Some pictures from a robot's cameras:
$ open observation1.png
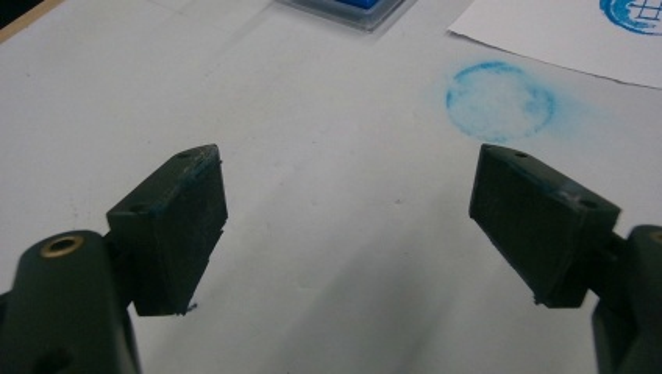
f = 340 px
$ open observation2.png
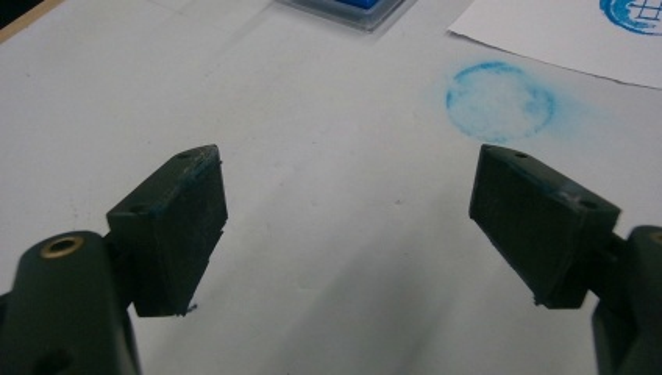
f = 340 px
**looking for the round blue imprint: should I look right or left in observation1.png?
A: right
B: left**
A

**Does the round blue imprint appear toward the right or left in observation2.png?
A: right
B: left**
A

